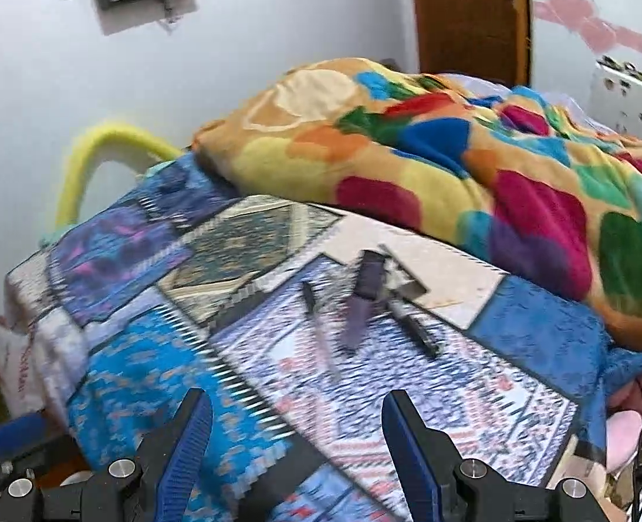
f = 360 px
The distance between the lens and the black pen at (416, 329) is 0.32 m.
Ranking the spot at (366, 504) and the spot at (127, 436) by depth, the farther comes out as the spot at (127, 436).
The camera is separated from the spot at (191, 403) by 0.10 m.
